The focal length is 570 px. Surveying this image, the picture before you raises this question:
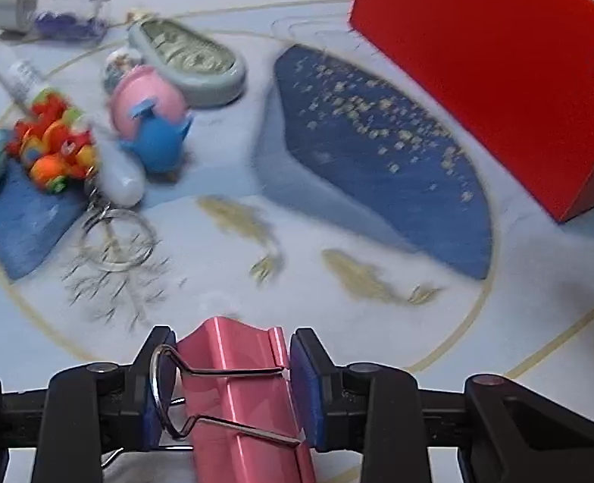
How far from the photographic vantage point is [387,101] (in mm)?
321

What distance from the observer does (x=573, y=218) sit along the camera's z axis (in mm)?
286

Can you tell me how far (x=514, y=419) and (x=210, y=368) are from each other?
2.96 inches

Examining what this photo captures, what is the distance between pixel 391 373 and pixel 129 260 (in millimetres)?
132

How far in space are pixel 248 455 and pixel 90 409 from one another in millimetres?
56

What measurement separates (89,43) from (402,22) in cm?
19.4

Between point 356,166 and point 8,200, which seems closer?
point 8,200

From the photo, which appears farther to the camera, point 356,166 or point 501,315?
point 356,166

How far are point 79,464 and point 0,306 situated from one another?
0.460 feet

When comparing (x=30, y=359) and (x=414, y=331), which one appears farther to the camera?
(x=414, y=331)

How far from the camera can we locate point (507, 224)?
0.887 ft

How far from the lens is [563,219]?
27.7 centimetres

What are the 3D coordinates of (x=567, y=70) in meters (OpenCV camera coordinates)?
(0.134, -0.080, 0.245)

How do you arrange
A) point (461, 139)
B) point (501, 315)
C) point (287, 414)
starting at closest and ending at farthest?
point (287, 414)
point (501, 315)
point (461, 139)

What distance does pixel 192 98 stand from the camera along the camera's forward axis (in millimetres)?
276

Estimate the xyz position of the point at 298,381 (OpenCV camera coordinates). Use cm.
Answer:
(0.1, 3.3, 13.2)

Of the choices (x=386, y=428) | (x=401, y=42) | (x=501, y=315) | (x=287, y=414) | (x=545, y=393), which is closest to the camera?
(x=386, y=428)

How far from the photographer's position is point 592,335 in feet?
0.768

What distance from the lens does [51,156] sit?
217 millimetres

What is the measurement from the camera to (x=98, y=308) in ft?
0.638

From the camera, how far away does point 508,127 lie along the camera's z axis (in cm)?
29.1

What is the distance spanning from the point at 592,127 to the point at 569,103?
0.68 inches

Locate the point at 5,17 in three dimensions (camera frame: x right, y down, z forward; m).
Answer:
(-0.168, -0.130, 0.281)
